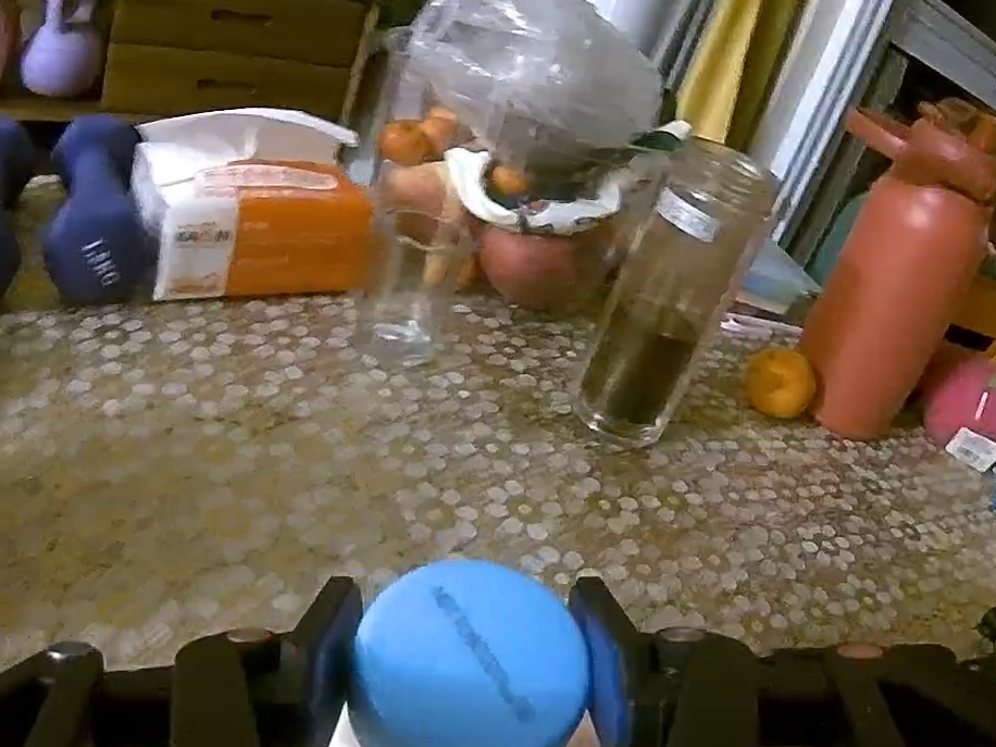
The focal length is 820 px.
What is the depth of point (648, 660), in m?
0.104
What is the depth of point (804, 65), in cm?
155.3
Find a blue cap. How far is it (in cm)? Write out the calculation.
Position in the image: (469, 658)
Opposite edges: (353, 673), (587, 690)
Span in pixels = √((587 − 353)² + (690 − 673)²) = 235 px
True span ≈ 3.5 cm
Depth = focal length × true span / span in pixels = 820 × 3.5 / 235 = 12.2 cm
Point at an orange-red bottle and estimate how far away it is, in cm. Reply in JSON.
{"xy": [921, 236], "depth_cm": 49.6}
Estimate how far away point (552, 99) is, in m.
0.447
